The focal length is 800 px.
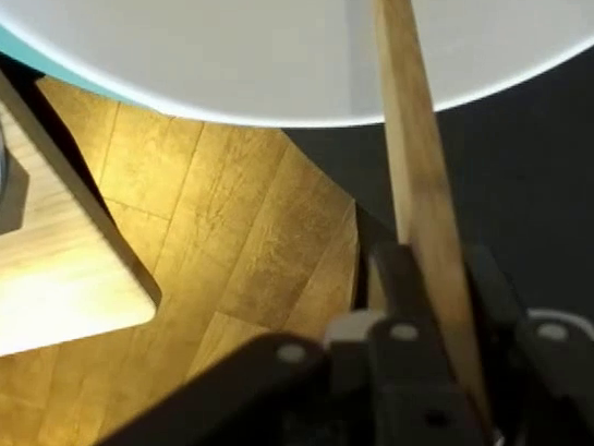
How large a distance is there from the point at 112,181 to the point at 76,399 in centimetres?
75.6

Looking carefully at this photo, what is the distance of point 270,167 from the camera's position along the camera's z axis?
1483 mm

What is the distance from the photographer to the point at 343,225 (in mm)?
1558

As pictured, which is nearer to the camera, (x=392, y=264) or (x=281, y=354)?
(x=281, y=354)

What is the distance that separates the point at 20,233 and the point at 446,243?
44.9 centimetres

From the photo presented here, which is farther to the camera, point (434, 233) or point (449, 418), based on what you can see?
point (434, 233)

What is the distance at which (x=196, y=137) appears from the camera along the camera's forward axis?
1461 millimetres

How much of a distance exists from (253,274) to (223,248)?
3.50 inches

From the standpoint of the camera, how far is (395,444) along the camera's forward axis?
9.4cm

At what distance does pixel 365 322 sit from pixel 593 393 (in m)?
0.045

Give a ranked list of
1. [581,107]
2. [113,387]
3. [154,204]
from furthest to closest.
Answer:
[113,387], [154,204], [581,107]

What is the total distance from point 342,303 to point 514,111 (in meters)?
1.269

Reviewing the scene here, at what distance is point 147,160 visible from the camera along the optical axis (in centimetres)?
150.7

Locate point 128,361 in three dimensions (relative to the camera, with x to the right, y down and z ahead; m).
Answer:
(-0.406, 0.333, 1.916)

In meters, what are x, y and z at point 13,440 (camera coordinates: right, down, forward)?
(-0.783, 0.600, 2.205)

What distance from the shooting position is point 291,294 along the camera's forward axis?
1699mm

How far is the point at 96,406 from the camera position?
205.3cm

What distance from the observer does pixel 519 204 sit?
0.495 meters

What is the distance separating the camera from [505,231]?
512 millimetres

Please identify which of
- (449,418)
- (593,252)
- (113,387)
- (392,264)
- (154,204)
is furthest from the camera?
(113,387)

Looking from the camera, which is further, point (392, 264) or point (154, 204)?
point (154, 204)

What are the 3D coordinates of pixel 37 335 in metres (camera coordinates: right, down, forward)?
(-0.202, 0.087, 0.621)

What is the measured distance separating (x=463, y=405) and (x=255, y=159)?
54.52 inches
